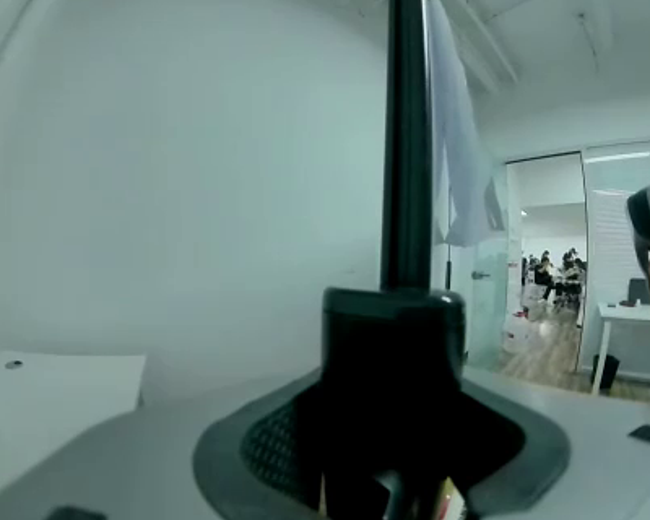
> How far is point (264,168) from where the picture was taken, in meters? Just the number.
1.011
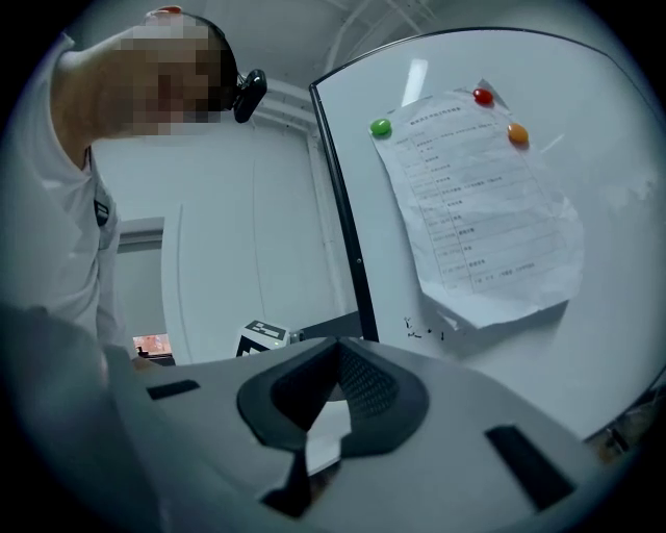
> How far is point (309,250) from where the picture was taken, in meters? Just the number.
1.188
